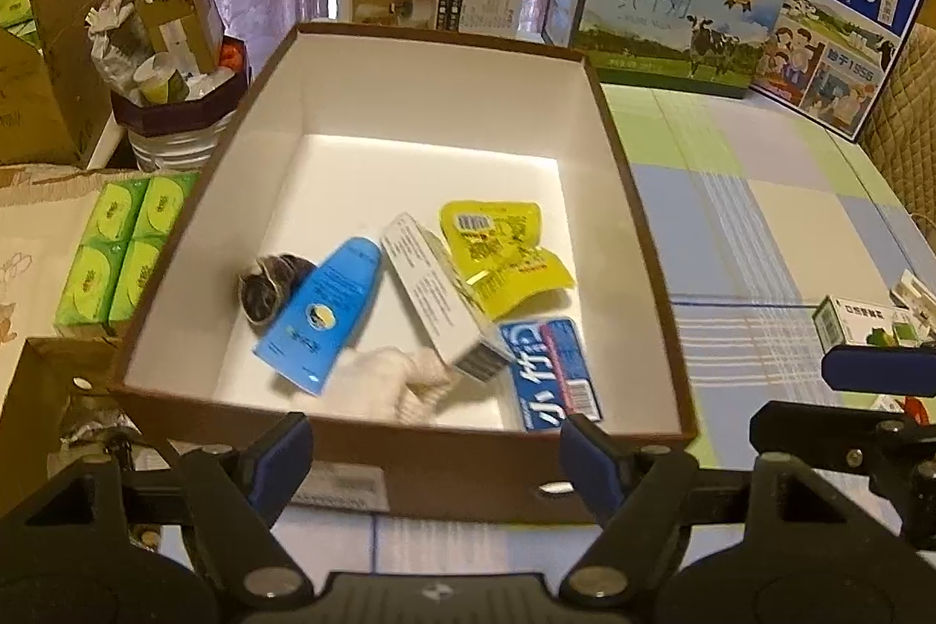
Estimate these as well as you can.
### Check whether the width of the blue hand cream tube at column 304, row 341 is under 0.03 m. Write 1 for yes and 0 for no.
0

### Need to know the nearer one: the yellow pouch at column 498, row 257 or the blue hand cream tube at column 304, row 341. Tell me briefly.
The blue hand cream tube.

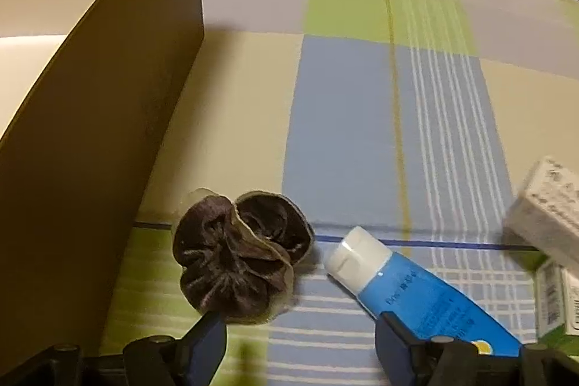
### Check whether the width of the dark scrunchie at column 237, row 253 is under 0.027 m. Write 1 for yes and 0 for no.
0

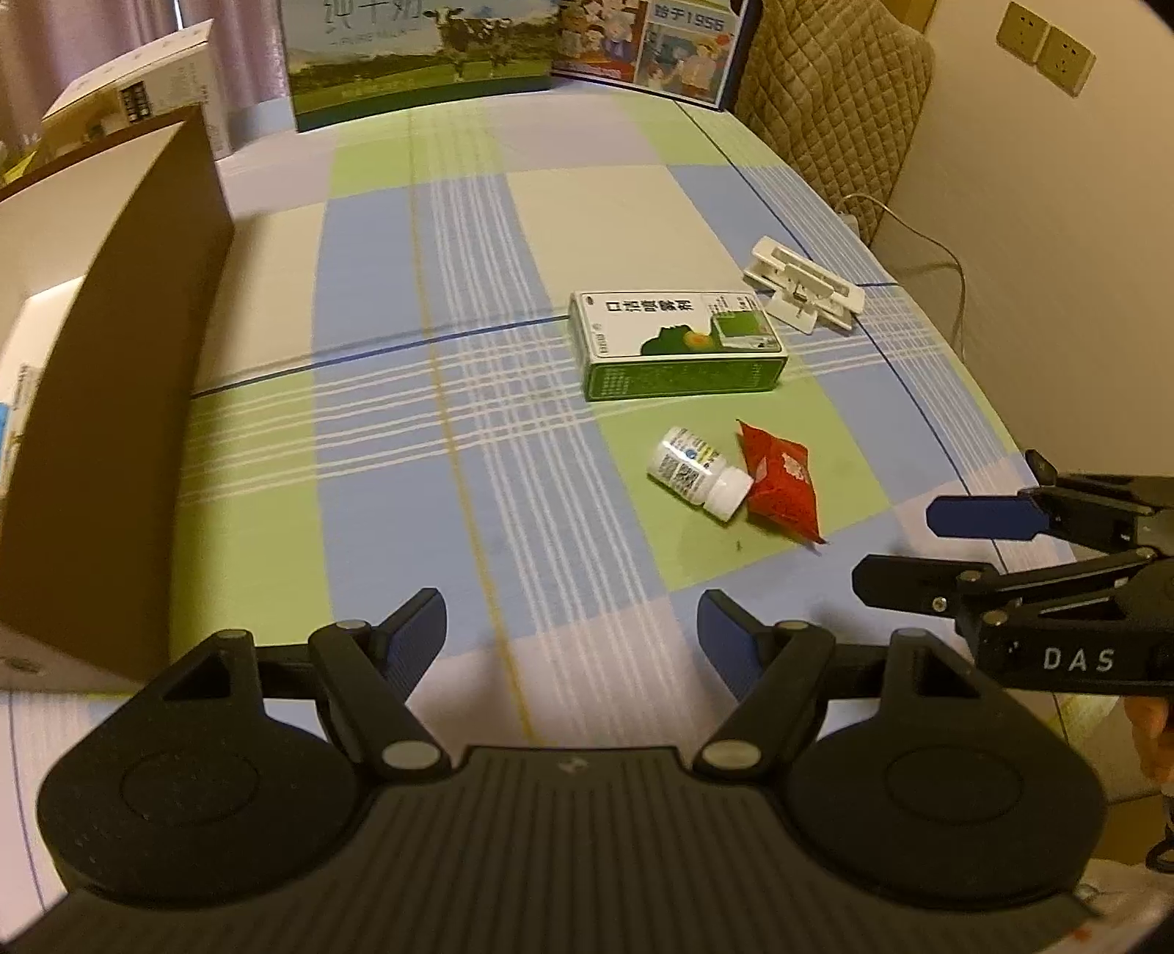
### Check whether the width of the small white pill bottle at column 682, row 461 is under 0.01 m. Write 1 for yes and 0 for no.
0

